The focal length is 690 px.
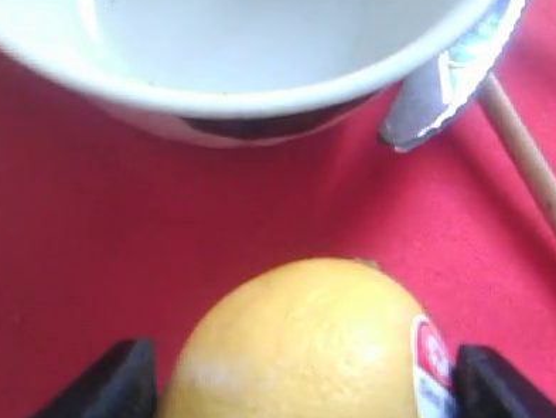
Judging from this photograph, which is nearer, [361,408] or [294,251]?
[361,408]

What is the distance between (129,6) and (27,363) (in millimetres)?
93

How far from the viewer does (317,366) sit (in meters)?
0.100

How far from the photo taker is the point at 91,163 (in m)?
0.173

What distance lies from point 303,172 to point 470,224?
0.141 feet

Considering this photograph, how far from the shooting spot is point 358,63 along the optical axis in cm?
17.0

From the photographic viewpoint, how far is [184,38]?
0.598 ft

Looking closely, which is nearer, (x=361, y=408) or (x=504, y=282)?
(x=361, y=408)

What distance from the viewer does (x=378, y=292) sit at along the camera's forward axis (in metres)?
0.113

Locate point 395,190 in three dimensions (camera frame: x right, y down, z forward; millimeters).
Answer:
(29, -5, 172)

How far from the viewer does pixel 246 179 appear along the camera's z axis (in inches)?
6.79

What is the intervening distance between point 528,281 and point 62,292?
4.22 inches

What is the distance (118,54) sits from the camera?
0.582 feet

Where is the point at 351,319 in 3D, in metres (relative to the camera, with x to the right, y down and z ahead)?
(0.011, 0.017, 0.106)

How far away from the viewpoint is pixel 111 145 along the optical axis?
0.176 m

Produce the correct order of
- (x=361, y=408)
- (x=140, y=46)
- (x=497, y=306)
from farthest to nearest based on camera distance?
(x=140, y=46), (x=497, y=306), (x=361, y=408)

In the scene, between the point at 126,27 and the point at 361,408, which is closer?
the point at 361,408

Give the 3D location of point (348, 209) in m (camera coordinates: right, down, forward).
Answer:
(0.017, 0.000, 0.170)

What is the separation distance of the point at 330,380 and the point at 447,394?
0.021 metres

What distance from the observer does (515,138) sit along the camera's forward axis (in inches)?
6.64

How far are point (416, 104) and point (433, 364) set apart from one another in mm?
64

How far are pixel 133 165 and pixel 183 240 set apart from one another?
0.078 feet

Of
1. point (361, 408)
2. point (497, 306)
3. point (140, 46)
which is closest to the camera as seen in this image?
point (361, 408)
